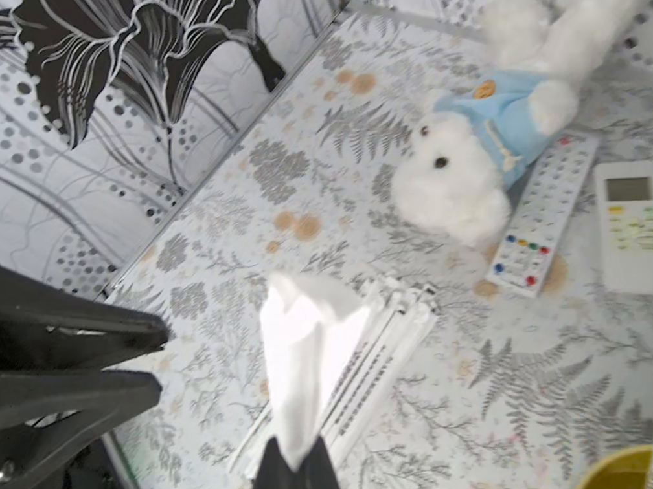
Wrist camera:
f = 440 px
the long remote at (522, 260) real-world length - 0.176 metres
